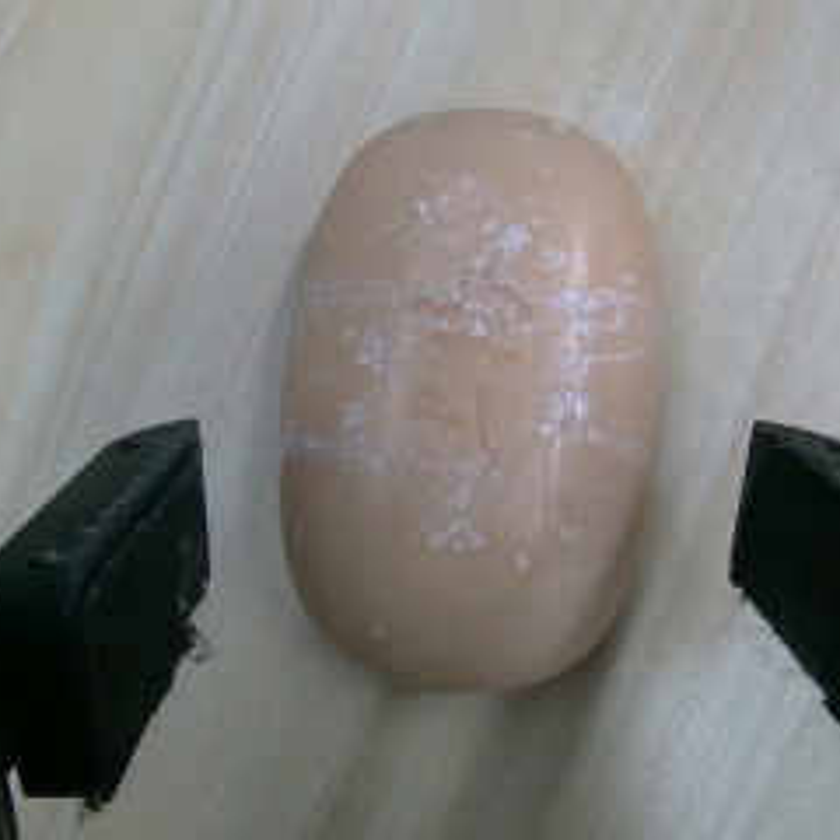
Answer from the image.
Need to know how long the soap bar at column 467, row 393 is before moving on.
~8.9 cm
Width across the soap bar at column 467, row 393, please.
~5.7 cm
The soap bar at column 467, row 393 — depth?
~11.0 cm
